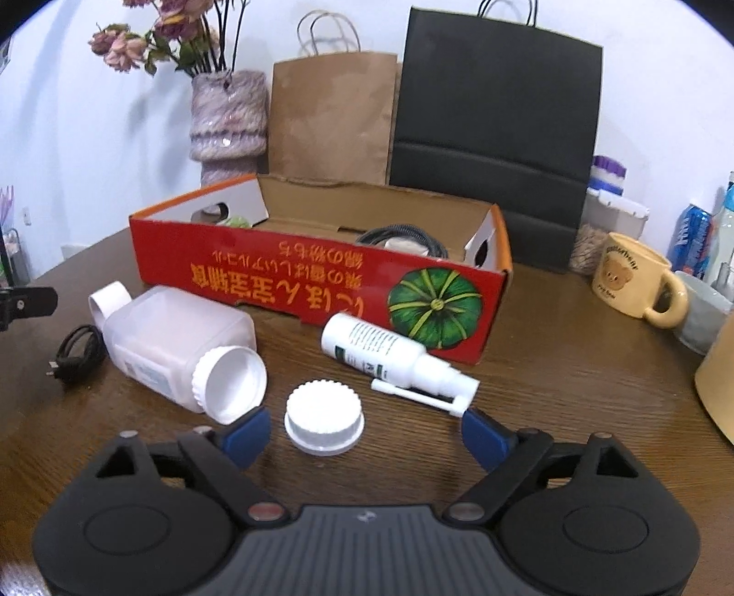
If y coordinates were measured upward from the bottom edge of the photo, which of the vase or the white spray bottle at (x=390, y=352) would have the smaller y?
the white spray bottle
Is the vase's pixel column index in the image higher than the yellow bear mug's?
no
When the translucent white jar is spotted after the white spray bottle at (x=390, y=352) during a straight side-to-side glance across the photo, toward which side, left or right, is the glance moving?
left
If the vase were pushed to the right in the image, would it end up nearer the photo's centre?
yes
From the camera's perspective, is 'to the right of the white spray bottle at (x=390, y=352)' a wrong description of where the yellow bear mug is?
no
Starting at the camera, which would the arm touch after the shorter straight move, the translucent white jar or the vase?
the translucent white jar
